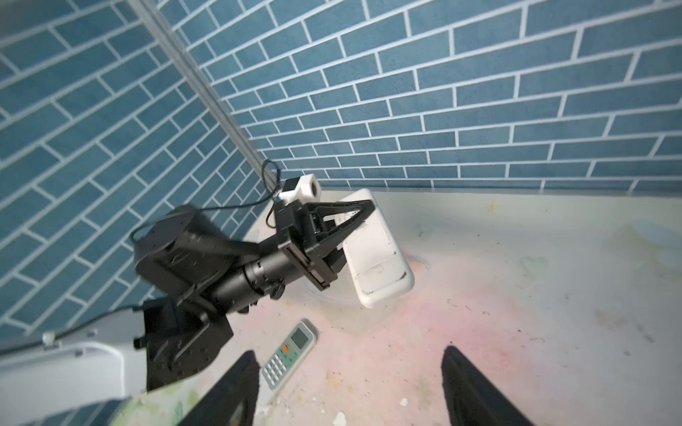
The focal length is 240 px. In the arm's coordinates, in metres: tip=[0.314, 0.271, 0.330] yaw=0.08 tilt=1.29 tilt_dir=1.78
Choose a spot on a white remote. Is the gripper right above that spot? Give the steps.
White remote: at (377, 258)
Going straight down, the gripper lands: below the image
Gap right in the image ≈ -0.006 m
Gap up in the image ≈ 0.113 m
Image right, in the arm's axes = (cos(yaw), sin(yaw)) = (cos(0.08), sin(0.08)) = (0.997, 0.080)
Image up, in the arm's axes = (-sin(yaw), cos(yaw)) = (-0.080, 0.997)
Move = gap right × image right + gap up × image up = -0.006 × (0.997, 0.080) + 0.113 × (-0.080, 0.997) = (-0.015, 0.112) m
Target = tip + move = (0.314, 0.271) + (-0.015, 0.112) = (0.299, 0.383) m
Length of the move = √((-0.015)² + 0.112²) = 0.113 m
Lined up (within 0.02 m)? 0.113 ≥ 0.02, so no
